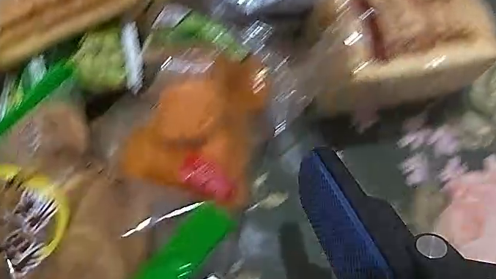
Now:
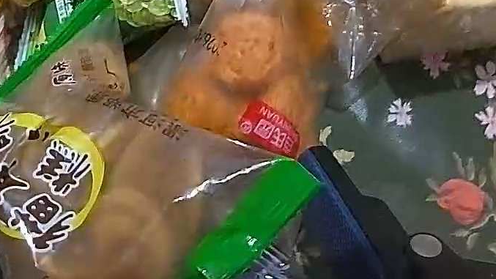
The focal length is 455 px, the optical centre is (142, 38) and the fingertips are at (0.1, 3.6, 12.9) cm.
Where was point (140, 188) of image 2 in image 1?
[96, 225]
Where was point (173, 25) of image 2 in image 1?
[126, 91]
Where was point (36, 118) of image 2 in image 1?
[12, 169]
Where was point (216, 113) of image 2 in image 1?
[159, 164]
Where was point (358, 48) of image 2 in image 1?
[284, 109]
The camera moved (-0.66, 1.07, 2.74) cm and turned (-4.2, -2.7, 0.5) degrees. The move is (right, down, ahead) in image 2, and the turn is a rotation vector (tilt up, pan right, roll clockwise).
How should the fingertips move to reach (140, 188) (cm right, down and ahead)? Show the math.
Match in image 1: (96, 225)
Lens distortion: too large to triangulate
Depth ≈ 9.7 cm
Right of the camera = (x - centre x) × depth / focal length = (140 - 142) × 9.7 / 455 = 0.0 cm
Down from the camera = (y - centre y) × depth / focal length = (188 - 38) × 9.7 / 455 = 3.2 cm
From the fingertips = (right, down, depth) - fingertips = (0.0, 3.2, 9.7) - (0.1, 3.6, 12.9) = (-0.1, -0.4, -3.2) cm
Would the fingertips close on that exact spot? maybe
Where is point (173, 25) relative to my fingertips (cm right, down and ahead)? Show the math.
Match in image 1: (126, 91)
Lens distortion: small
Without the rotation = (126, 91) rotated by (4.2, 2.7, -0.5) degrees = (148, 57)
Disparity in y = 57 - 25 = 32 px
Pixels from centre = 57 - 38 = 19 px
Depth = (focal length × move down - pixels from centre × move ahead) / disparity = (455 × 1.07 - 19 × 2.74) / 32 = (486.85 - 52.06) / 32 = 434.79 / 32 = 13.6 cm
Right of the camera = (x - centre x) × depth / focal length = (173 - 142) × 13.6 / 455 = 0.9 cm
Down from the camera = (y - centre y) × depth / focal length = (25 - 38) × 13.6 / 455 = -0.4 cm
From the fingertips = (right, down, depth) - fingertips = (0.9, -0.4, 13.6) - (0.1, 3.6, 12.9) = (0.8, -4.0, 0.7) cm
Would the fingertips close on that exact spot? no
